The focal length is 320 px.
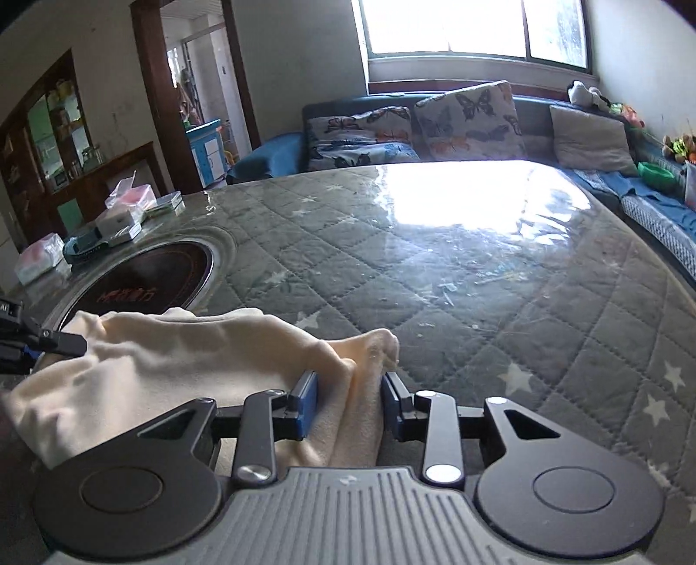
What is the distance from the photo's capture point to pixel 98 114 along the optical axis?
6.006 feet

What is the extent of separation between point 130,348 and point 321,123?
186.9 cm

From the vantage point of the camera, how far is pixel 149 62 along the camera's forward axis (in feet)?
5.290

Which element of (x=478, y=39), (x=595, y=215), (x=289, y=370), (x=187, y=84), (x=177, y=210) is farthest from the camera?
(x=187, y=84)

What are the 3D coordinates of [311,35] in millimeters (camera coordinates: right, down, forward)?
(-220, -1681, 1527)

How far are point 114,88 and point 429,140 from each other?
2.531 m

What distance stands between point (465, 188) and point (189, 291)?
1.181 ft

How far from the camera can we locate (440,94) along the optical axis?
152.5 cm

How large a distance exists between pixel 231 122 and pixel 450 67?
9.797ft

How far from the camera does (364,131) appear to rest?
1656mm

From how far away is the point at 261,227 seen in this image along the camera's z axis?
376 millimetres

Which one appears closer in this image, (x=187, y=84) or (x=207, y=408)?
(x=207, y=408)

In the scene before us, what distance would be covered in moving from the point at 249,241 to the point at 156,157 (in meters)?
2.503

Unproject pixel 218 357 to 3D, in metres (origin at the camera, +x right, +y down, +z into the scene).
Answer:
(-0.071, 0.031, 0.167)

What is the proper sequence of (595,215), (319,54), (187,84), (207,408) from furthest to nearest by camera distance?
1. (187,84)
2. (319,54)
3. (595,215)
4. (207,408)

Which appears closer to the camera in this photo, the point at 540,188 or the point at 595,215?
the point at 595,215

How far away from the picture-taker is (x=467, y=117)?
153.0cm

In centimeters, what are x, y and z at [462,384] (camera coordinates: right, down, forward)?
(6.6, 4.7, 17.1)

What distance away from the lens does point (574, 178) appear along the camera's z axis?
126.9cm

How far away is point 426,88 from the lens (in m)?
1.881

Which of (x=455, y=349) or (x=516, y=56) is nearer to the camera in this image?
(x=455, y=349)

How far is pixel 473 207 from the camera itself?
0.347 m

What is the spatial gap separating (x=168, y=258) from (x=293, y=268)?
0.650 feet
